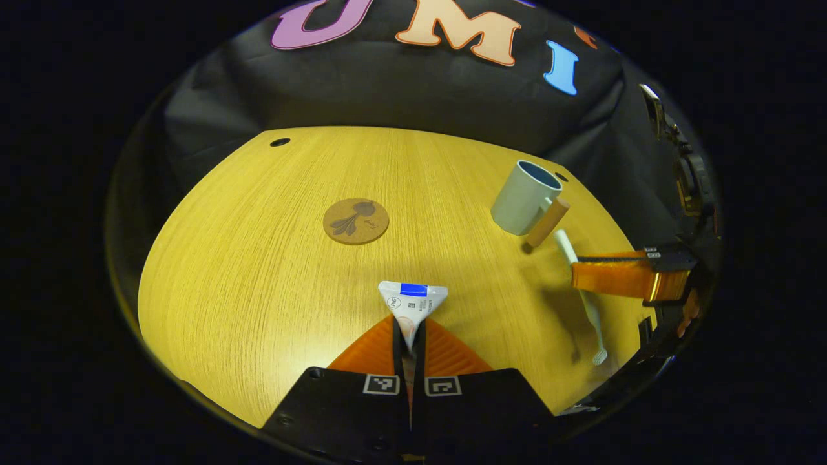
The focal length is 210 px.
Prompt: Toward which side of the frame must the cup be moved to get to the round brown coaster @ (357, 220)? Say left or right.
Response: Left.

Prompt: Is the round brown coaster @ (357, 220) narrow enough for a parallel gripper with a 1 inch stroke?
Response: No.

Prompt: does moving the round brown coaster @ (357, 220) to the toothpaste mean bringing it closer to the camera or farther from the camera?
Response: Closer.

Prompt: what move in the camera's directions, left/right, up/down and forward/back, gets the toothpaste @ (411, 299) to where the cup @ (532, 188) is?
Response: 5.3 inches to the right, 4.4 inches up, 2.5 inches forward.

Prompt: Assuming the round brown coaster @ (357, 220) stays put, should the toothpaste be carried down or up in the picture to reach it?
Response: Up.

